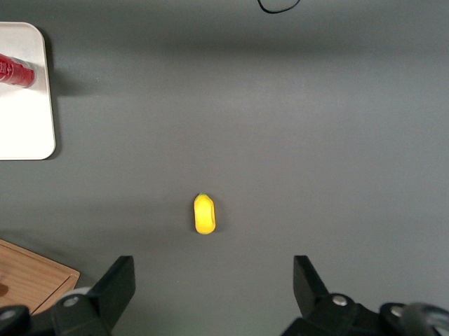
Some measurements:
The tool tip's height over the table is 43.6 centimetres.
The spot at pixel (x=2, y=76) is 8.0 centimetres above the table.
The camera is 58.1 centimetres above the table.
